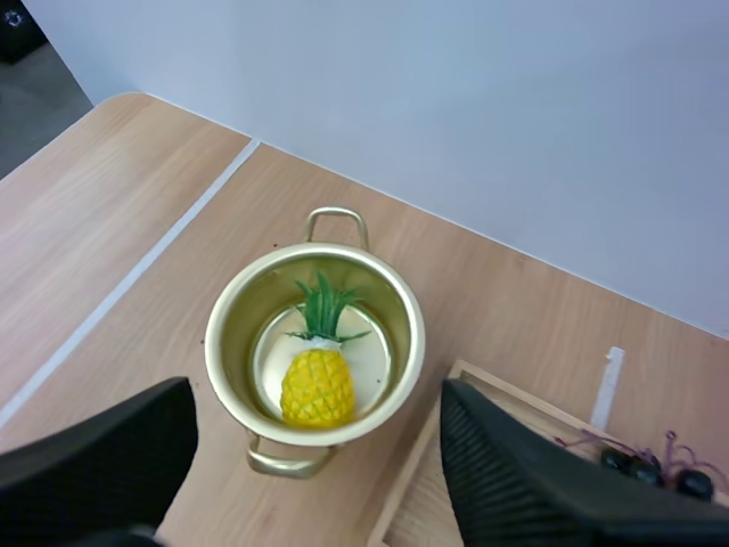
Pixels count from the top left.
How much more distant from the viewpoint is point (293, 75) than point (324, 498)? -> 8.1cm.
At what distance from the camera does the pot at pixel (232, 343) appear? -> 35.8cm.
From this vantage point, how far off is point (376, 463)? -> 35.7cm.
Work out how far point (418, 319) is from the camera's viewpoint. -> 34.2cm.
Based on this photo, what's the distance between the pot at pixel (232, 343) and point (146, 141)? -> 32.7cm.
